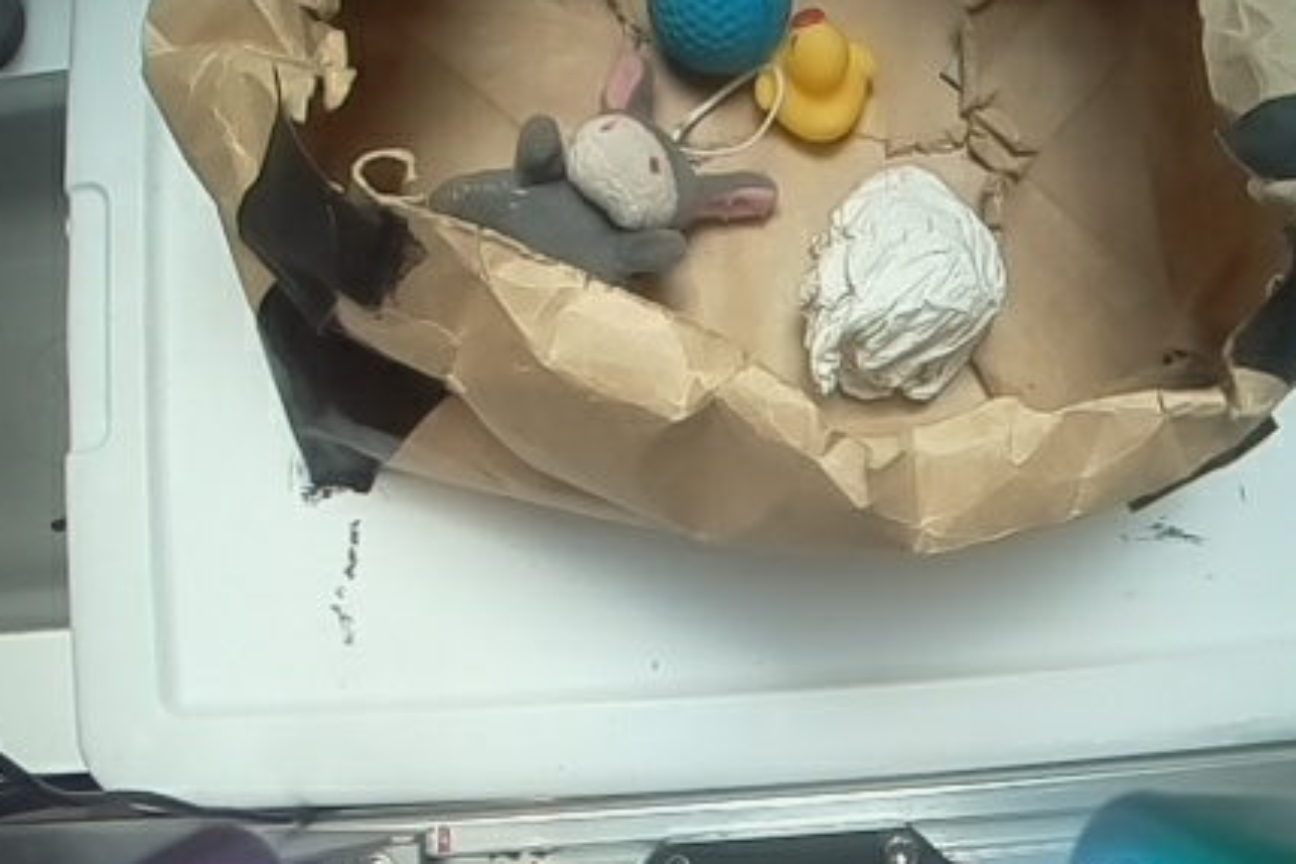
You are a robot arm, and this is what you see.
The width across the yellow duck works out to 2.9 cm.
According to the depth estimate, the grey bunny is 25.3 cm from the camera.
